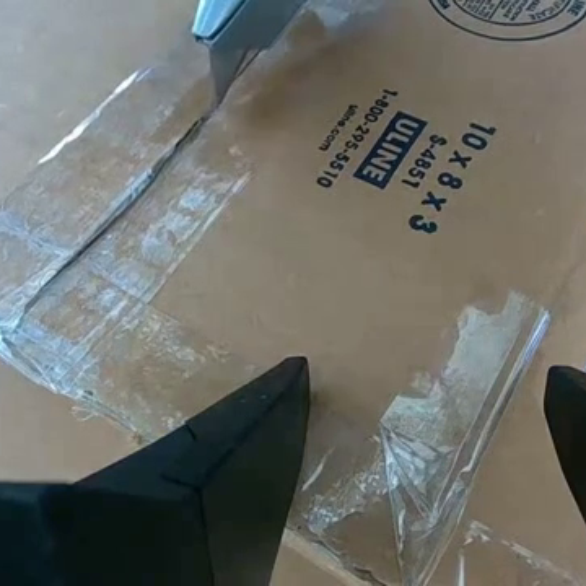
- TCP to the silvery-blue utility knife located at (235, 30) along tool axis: 5.0 centimetres.
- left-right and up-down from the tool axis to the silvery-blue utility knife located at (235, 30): Left: 4.4 centimetres / up: 7.4 centimetres.
